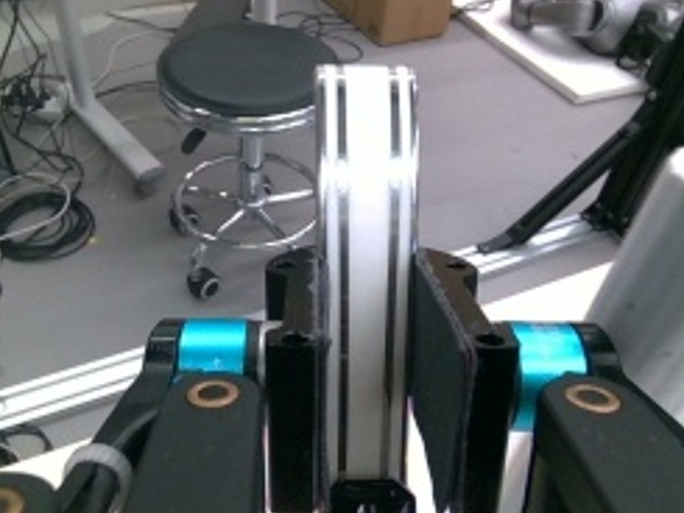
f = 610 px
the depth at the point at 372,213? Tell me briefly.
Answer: Roughly 9.4 centimeters.
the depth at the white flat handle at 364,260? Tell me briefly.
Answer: Roughly 9.4 centimeters.
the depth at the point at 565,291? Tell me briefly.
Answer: Roughly 45.2 centimeters.
